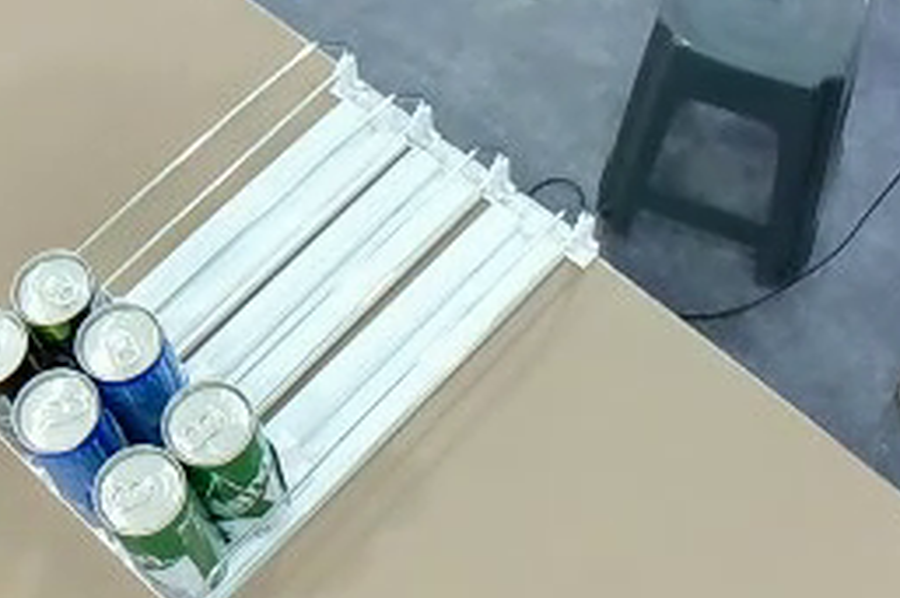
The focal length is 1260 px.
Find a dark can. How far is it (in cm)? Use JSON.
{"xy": [57, 417], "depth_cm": 68.4}
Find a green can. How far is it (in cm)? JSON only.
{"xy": [215, 435], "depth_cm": 67.5}
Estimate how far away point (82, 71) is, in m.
0.986
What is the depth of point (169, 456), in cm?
67.0
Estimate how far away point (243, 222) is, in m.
0.902
